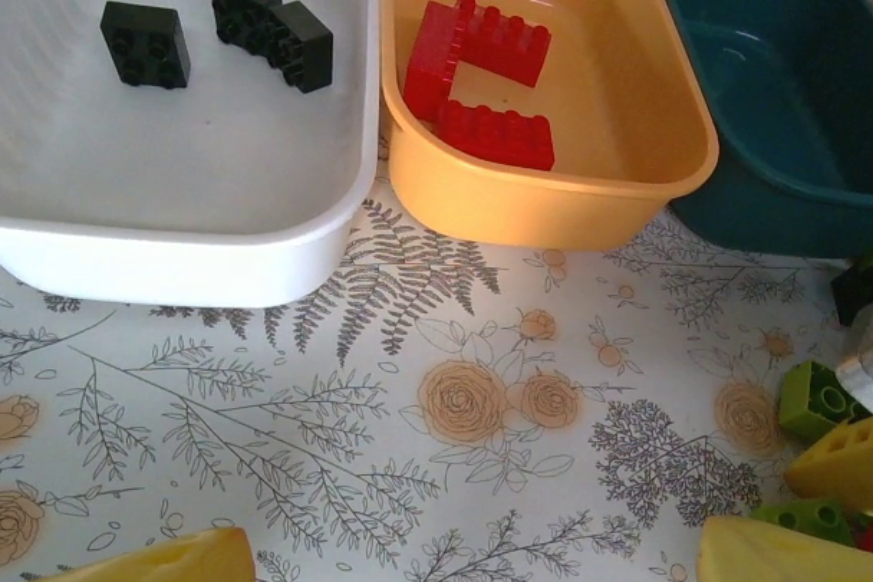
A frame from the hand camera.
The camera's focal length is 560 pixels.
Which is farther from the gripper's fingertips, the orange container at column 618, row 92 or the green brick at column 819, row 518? the orange container
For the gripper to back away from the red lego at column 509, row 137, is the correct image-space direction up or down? down
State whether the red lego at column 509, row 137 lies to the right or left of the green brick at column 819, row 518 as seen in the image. left
